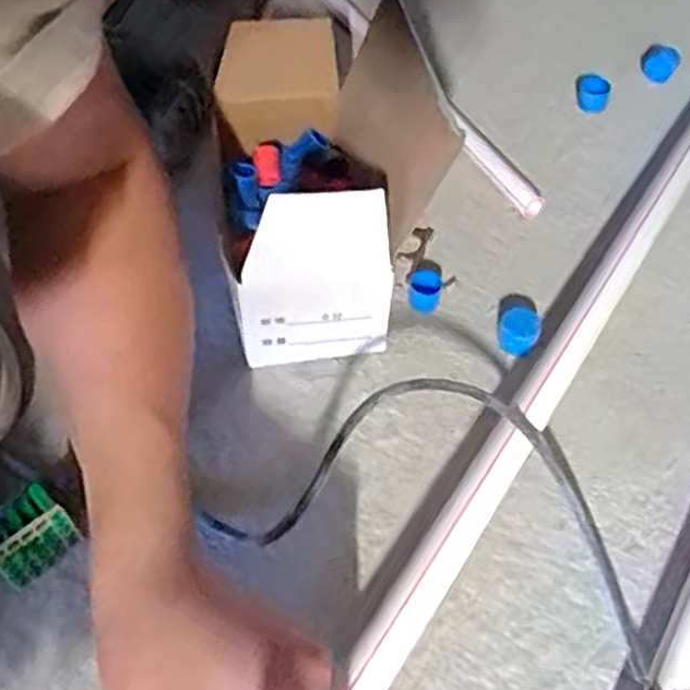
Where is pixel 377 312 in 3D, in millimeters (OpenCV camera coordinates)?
(22, -21, 480)

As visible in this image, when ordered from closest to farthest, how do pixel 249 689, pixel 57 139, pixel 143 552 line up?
pixel 249 689 < pixel 143 552 < pixel 57 139

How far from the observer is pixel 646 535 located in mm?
427

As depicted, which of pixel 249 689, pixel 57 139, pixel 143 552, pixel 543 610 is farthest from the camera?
pixel 543 610

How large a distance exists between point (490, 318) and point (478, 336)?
0.063 ft

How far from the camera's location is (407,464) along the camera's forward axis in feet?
1.52

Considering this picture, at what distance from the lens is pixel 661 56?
67.8 cm

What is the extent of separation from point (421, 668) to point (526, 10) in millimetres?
1045

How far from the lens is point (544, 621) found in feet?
1.32

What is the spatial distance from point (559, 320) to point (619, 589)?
0.19 m

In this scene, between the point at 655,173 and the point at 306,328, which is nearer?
the point at 306,328

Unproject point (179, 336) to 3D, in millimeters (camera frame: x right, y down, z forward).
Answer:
(-81, -5, 376)

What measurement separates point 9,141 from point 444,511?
281 millimetres

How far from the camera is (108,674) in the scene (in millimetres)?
303

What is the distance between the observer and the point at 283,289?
454 mm

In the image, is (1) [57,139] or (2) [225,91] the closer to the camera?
(1) [57,139]

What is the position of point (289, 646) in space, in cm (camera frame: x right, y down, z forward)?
(-2.1, 12.0, 30.4)

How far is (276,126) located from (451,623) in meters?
0.38

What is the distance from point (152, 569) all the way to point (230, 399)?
7.36 inches

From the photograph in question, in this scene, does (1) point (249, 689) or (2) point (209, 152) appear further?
(2) point (209, 152)

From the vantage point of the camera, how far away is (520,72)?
1.23m

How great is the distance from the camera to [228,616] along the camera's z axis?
12.23 inches

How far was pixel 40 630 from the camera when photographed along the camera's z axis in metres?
0.41
